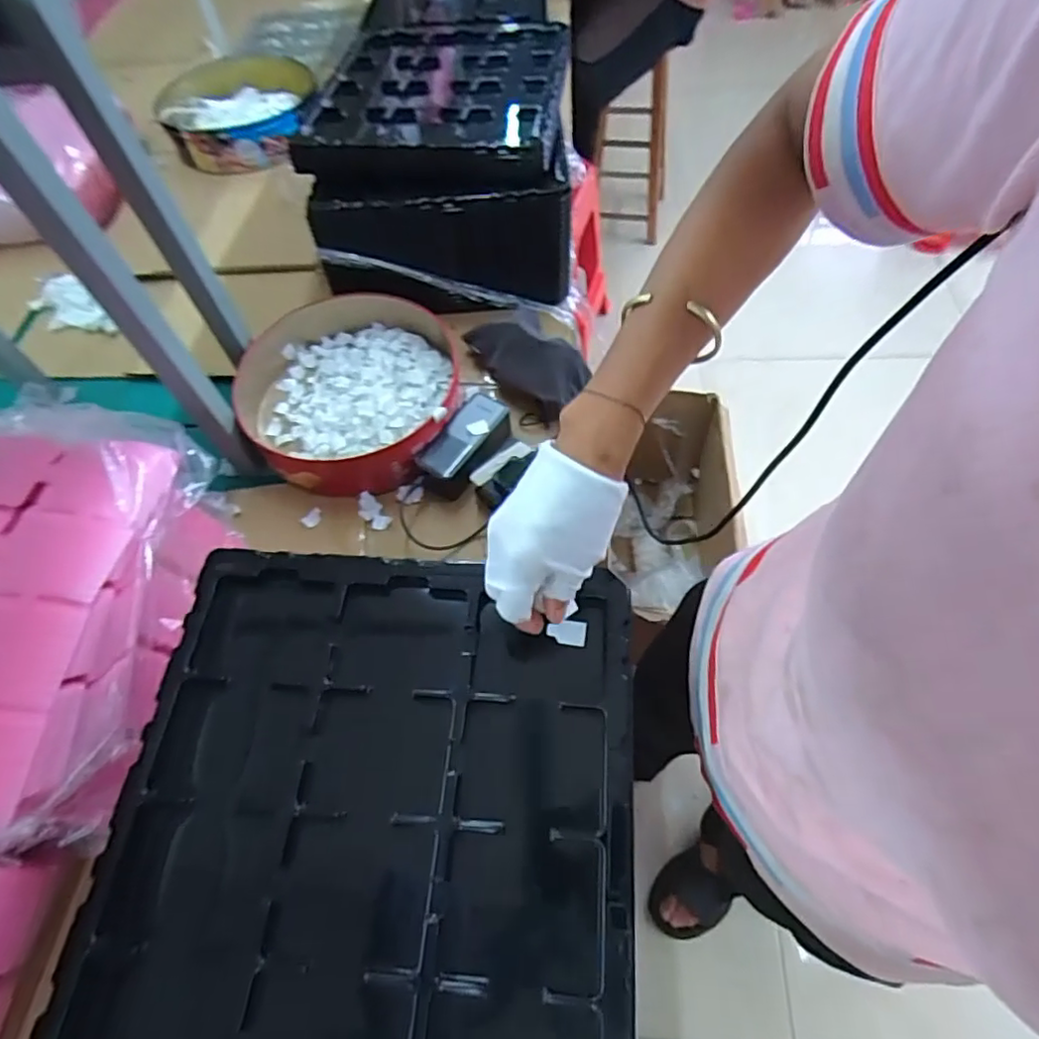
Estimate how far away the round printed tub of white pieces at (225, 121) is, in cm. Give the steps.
Edges: (158, 95), (312, 95)
Actual size ≈ 29.1 cm
Apparent size = 312 − 158 = 154 px
Focal length ≈ 620 px
Depth = focal length × actual size / apparent size = 620 × 29.1 / 154 = 117.2 cm
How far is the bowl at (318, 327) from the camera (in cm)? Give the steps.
Edges: (232, 392), (462, 392)
Actual size ≈ 29.7 cm
Apparent size = 462 − 232 = 230 px
Depth = focal length × actual size / apparent size = 620 × 29.7 / 230 = 80.1 cm
